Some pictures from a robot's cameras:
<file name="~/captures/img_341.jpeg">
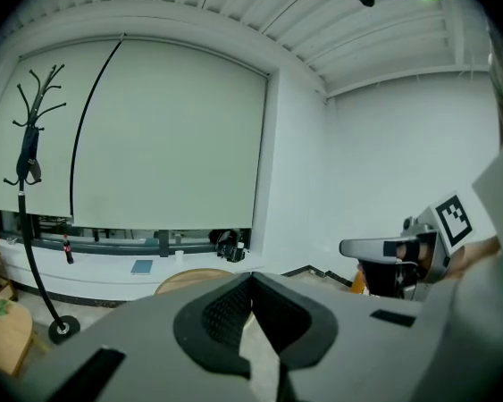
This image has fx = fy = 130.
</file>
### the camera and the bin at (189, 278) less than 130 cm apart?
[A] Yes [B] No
A

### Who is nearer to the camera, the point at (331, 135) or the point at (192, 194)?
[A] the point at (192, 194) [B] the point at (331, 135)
A

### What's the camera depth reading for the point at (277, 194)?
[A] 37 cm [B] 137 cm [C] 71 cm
B

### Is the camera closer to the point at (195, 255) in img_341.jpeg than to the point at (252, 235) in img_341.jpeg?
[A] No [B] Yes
B

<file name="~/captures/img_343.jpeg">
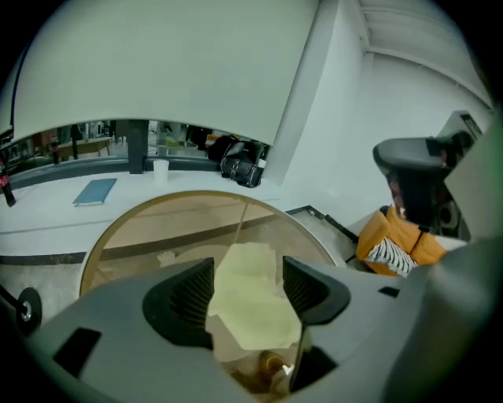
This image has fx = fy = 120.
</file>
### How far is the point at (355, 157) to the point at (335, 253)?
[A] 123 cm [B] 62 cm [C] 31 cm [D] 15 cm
A

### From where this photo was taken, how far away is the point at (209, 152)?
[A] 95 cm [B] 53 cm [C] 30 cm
A

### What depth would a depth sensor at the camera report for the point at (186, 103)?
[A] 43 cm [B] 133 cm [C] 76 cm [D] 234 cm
A

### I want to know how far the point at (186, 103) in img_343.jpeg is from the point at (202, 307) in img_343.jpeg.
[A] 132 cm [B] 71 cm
B

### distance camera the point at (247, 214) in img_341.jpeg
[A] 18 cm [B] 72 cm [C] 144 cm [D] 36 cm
C

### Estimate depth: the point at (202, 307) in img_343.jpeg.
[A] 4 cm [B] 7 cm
B

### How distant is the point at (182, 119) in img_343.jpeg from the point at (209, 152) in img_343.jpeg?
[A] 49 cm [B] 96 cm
A

